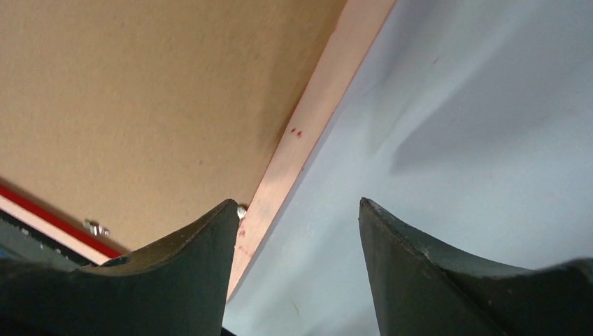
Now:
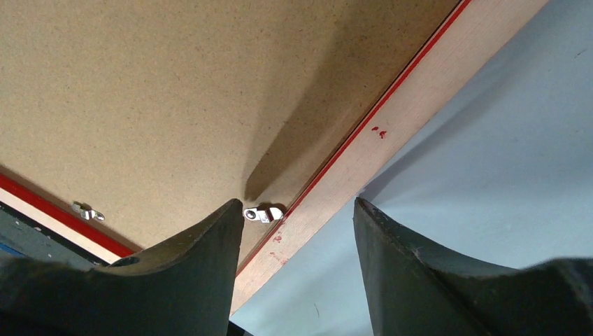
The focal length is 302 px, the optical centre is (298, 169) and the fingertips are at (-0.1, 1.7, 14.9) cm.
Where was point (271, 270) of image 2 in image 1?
[243, 264]
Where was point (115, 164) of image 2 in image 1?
[114, 183]
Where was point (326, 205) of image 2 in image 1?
[273, 198]
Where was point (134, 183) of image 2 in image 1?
[130, 198]
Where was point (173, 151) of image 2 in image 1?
[157, 167]
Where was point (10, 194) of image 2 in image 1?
[34, 217]
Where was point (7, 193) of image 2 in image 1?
[31, 216]
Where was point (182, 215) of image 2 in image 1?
[169, 223]
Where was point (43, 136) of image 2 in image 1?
[59, 164]
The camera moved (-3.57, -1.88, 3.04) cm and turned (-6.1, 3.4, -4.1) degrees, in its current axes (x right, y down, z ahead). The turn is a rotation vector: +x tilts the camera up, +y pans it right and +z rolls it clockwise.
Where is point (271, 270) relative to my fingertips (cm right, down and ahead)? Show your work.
Same point in image 1: (243, 264)
Lens distortion: small
Corrected for the turn = (243, 264) rotated by (6.1, -3.4, 4.1) degrees = (221, 226)
Shift in x = 221 − 271 = -50 px
Pixels from centre = 221 − 298 = -77 px
Depth = (focal length × move right − pixels from centre × move ahead) / shift = (302 × (-3.57) − (-77) × 3.04) / (-50) = (-1078.14 − (-234.08)) / (-50) = -844.06 / (-50) = 16.9 cm
Right of the camera = (x − centre x) × depth / focal length = (271 − 298) × 16.9 / 302 = -1.5 cm
Down from the camera = (y − centre y) × depth / focal length = (270 − 169) × 16.9 / 302 = 5.7 cm
From the fingertips = (right, down, depth) − fingertips = (-1.5, 5.7, 16.9) − (-0.1, 1.7, 14.9) = (-1.4, 4.0, 2.0) cm
Would the fingertips close on that exact spot? no
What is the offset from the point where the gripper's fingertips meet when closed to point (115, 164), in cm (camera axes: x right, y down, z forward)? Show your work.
Same point in image 1: (114, 183)
Lens distortion: small
Corrected for the turn = (114, 183) rotated by (6.1, -3.4, 4.1) degrees = (88, 136)
Shift in y = 136 − 164 = -28 px
Pixels from centre = 136 − 169 = -33 px
Depth = (focal length × move down − pixels from centre × move ahead) / shift = (302 × (-1.88) − (-33) × 3.04) / (-28) = (-567.76 − (-100.32)) / (-28) = -467.44 / (-28) = 16.7 cm
Right of the camera ≈ -10.3 cm
Down from the camera ≈ -0.3 cm
From the fingertips = (right, down, depth) − fingertips = (-10.3, -0.3, 16.7) − (-0.1, 1.7, 14.9) = (-10.2, -2.0, 1.8) cm
Would the fingertips close on that exact spot? no
